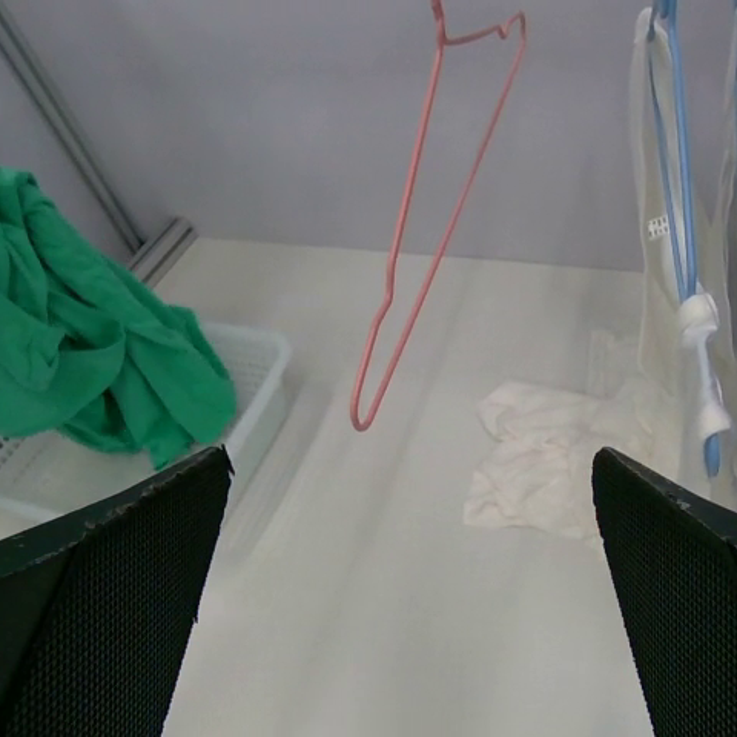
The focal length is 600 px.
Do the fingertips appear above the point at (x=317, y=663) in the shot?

yes

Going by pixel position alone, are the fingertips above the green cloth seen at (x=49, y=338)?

no

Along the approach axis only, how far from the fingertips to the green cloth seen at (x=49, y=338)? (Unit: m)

0.249 metres

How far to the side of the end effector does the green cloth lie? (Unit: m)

left 0.292 metres

